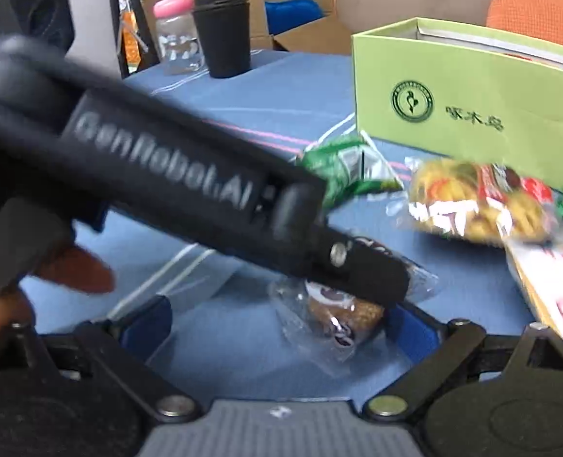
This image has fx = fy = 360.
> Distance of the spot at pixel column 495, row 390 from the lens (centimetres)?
5.5 cm or so.
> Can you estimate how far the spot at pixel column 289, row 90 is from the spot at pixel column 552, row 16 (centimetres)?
About 58.0 cm.
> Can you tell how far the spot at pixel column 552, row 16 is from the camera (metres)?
Approximately 0.465 m.
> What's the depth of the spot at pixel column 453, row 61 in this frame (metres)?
Close to 0.217 m.
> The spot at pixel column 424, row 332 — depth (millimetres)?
It's 101 mm away.
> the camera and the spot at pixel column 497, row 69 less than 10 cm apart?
No.
